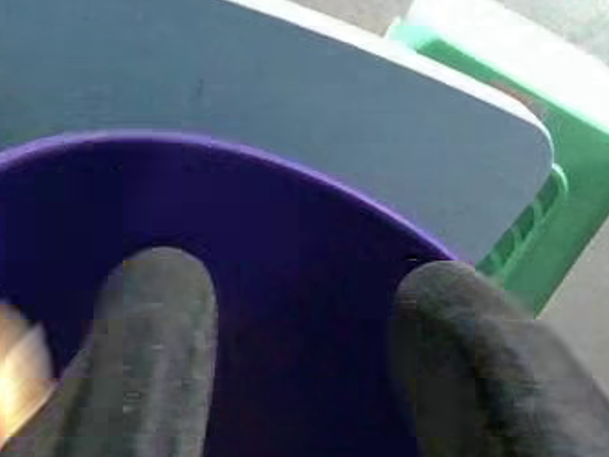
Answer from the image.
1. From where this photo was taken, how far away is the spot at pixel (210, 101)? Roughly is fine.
approx. 37 cm
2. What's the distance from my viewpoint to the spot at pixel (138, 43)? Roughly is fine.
approx. 34 cm
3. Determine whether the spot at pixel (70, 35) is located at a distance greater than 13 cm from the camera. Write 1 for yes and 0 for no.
1
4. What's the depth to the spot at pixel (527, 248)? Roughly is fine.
approx. 73 cm
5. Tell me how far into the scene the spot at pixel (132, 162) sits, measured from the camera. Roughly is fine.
approx. 32 cm
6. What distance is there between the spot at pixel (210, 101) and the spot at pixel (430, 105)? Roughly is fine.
approx. 12 cm
